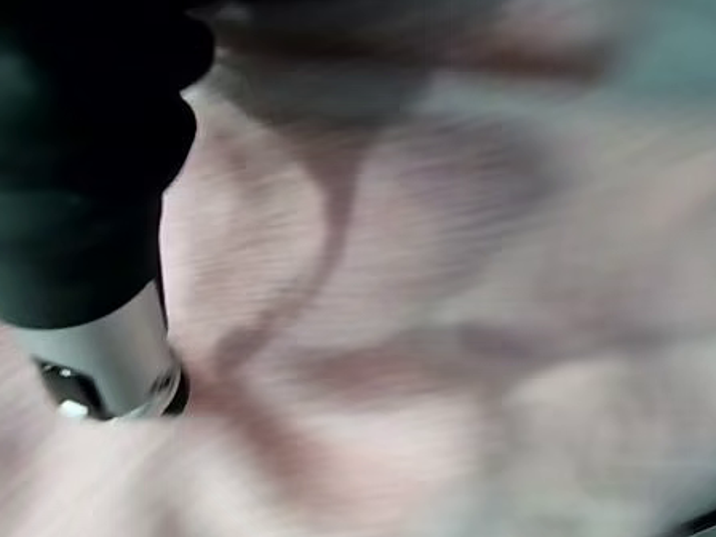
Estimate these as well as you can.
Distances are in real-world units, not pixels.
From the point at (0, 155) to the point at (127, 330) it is 0.060 m.
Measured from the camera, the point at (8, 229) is 0.060 m away.
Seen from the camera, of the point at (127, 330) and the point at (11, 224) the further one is the point at (127, 330).
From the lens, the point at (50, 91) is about 0.051 m away.
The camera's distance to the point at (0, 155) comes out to 0.052 m.
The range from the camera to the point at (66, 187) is 0.058 m.
